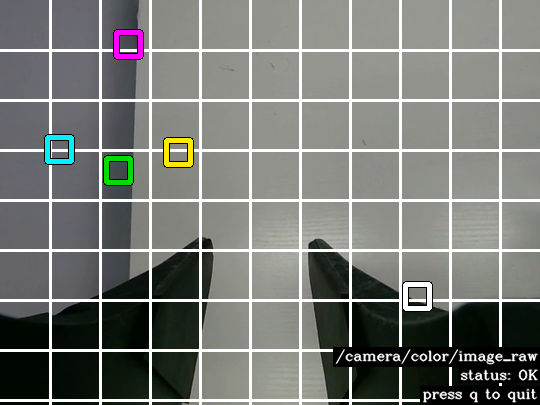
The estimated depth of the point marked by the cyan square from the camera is 35.8 centimeters.
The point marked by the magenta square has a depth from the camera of 46.5 centimeters.
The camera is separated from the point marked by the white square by 33.2 centimeters.
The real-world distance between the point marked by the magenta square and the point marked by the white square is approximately 47.6 centimeters.
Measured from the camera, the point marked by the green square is 43.3 centimeters away.
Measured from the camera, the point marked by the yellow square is 41.7 centimeters away.
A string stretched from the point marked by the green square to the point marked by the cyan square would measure 8.2 centimeters.
